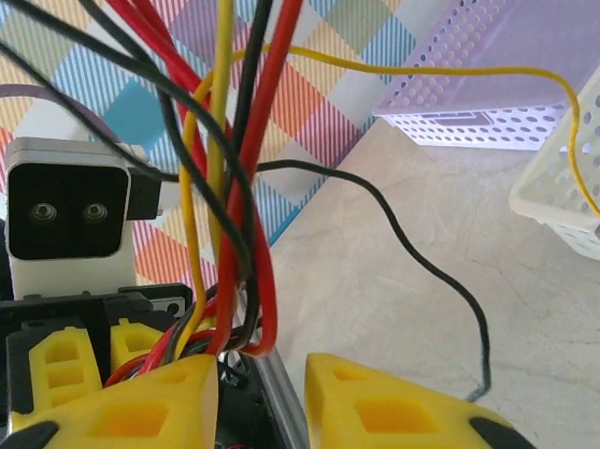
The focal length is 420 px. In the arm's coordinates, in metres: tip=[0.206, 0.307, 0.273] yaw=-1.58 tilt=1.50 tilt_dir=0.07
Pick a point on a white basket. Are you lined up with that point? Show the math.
White basket: pixel (545, 196)
Going straight down, the gripper lands: below the picture
Error right in the picture: about 0.088 m
Error up in the picture: about 0.197 m
Picture right, in the arm's axes = (cos(yaw), sin(yaw)) = (cos(-1.58), sin(-1.58)) = (-0.009, -1.000)
Picture up, in the arm's axes = (-sin(yaw), cos(yaw)) = (1.000, -0.009)
Move = error right * picture right + error up * picture up = 0.088 * (-0.009, -1.000) + 0.197 * (1.000, -0.009) = (0.196, -0.090) m
Target = tip + move = (0.206, 0.307) + (0.196, -0.090) = (0.402, 0.217) m
Distance to move = sqrt(0.196^2 + (-0.090)^2) = 0.216 m
Lined up (within 0.02 m)? 0.216 >= 0.02, so no
